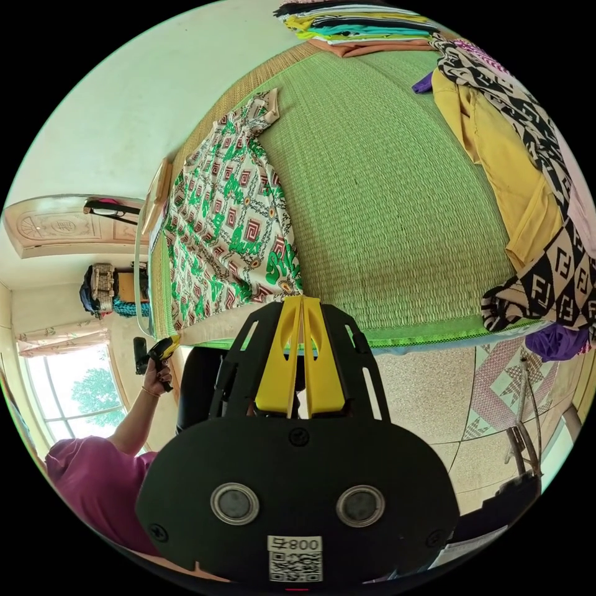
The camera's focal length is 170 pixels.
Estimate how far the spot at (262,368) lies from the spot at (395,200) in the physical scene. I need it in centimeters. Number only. 20.6
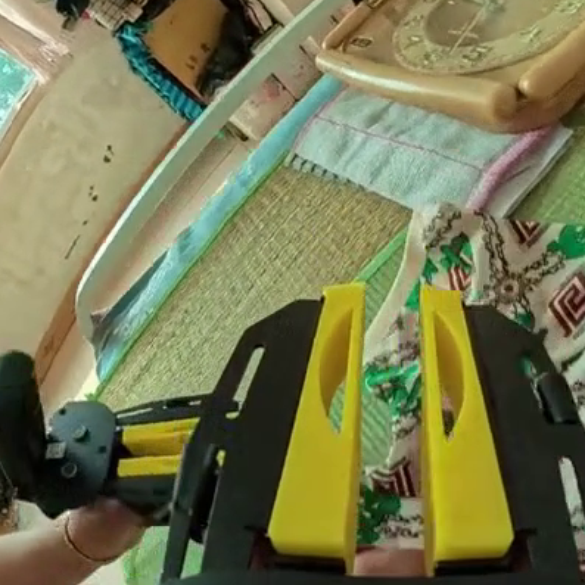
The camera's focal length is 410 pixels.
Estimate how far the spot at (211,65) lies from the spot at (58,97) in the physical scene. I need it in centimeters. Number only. 111.1
